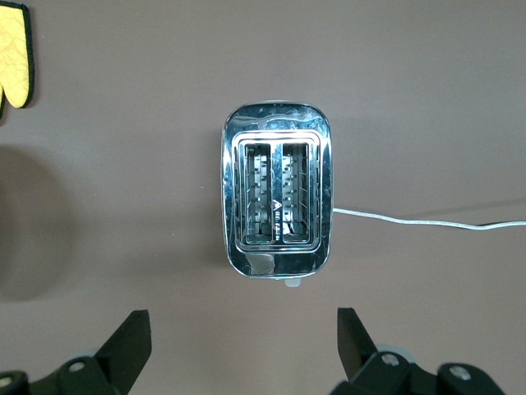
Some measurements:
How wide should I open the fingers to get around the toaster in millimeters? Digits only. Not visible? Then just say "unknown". 154
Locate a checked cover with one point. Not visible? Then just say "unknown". unknown
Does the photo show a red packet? Nope
